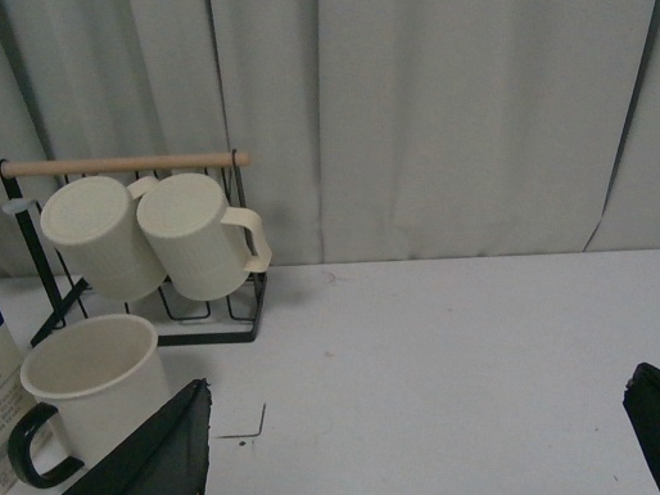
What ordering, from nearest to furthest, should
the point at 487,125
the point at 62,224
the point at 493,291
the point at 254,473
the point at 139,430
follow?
the point at 139,430 < the point at 254,473 < the point at 62,224 < the point at 487,125 < the point at 493,291

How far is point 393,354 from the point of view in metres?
0.50

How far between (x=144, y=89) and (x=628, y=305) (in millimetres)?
570

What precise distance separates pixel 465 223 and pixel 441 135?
4.88 inches

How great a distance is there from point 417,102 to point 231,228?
9.35 inches

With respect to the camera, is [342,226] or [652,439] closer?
[652,439]

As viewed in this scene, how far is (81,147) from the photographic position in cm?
56.4

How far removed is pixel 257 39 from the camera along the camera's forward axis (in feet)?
1.62

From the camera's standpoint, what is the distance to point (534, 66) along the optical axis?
0.52 meters

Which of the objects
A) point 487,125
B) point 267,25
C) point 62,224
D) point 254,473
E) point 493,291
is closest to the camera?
point 254,473

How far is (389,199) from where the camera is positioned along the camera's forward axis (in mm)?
605

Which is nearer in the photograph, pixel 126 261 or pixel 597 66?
pixel 126 261

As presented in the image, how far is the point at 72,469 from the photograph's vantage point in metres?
0.38

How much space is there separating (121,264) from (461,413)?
0.32 m

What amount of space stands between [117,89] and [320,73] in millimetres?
204

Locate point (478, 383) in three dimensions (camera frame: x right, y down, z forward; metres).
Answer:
(0.137, 0.126, 0.461)

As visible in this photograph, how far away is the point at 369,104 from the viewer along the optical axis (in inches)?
21.00

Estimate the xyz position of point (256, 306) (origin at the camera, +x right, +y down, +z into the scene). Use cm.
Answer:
(-8.2, 6.7, 57.8)

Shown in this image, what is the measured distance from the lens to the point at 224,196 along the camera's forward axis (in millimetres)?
453

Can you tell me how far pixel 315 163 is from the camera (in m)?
0.58

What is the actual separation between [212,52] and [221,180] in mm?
121

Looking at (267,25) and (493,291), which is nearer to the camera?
(267,25)

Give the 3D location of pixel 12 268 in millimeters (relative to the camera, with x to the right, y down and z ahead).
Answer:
(-401, 26, 663)
